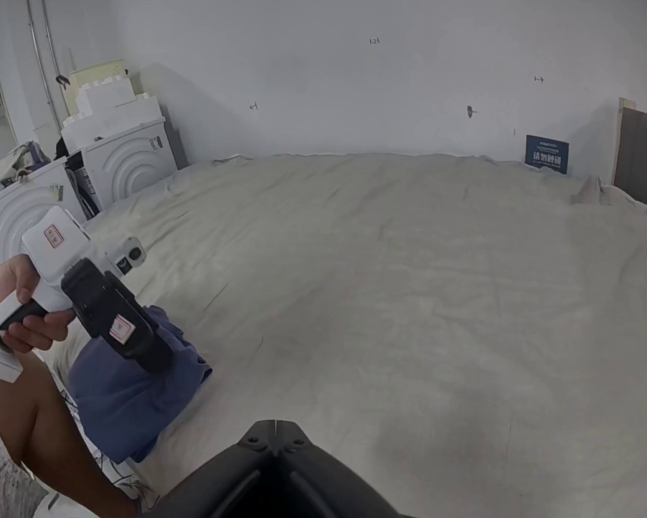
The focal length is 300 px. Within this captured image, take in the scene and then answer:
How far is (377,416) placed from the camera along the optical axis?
0.252 m

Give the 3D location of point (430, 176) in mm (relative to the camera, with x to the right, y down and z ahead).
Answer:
(303, -233, 785)

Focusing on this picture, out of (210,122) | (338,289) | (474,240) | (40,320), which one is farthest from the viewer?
(210,122)

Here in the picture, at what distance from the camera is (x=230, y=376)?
306 millimetres

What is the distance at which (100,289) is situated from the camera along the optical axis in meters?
0.205

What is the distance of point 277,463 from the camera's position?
7.0cm

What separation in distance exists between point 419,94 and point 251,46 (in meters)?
0.794

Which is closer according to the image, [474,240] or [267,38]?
[474,240]

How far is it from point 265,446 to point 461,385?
261 millimetres

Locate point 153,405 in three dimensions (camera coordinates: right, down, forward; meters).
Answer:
(-0.171, 0.148, 0.240)

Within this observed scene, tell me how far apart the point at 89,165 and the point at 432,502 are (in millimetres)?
1671

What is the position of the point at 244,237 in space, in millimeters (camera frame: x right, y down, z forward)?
(-162, -47, 596)

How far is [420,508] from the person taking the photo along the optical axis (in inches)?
6.78

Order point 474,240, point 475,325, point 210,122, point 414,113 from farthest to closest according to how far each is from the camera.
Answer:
point 210,122, point 414,113, point 474,240, point 475,325

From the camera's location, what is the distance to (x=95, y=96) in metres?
1.076

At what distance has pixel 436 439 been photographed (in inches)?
8.77

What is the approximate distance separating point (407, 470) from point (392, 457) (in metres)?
0.019

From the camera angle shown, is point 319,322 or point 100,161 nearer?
point 319,322

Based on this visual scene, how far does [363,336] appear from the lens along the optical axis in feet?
1.115

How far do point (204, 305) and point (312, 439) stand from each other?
0.273m

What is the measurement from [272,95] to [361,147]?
0.489 metres

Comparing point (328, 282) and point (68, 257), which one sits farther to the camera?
point (328, 282)

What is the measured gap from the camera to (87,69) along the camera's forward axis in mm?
1101
